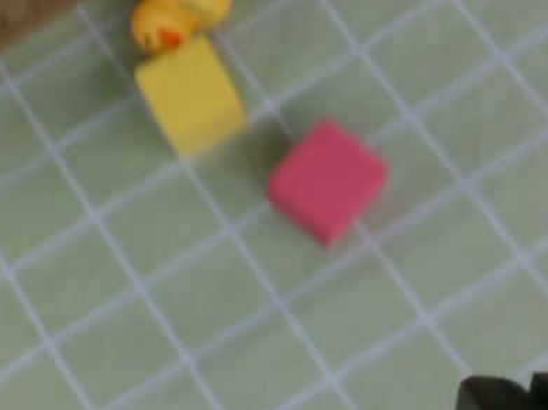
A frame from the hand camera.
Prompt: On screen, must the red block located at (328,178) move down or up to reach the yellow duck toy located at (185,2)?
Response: Up

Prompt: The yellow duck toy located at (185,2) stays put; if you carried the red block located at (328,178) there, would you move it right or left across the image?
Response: Left

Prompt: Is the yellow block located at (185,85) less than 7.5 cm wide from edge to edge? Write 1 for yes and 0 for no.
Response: 1

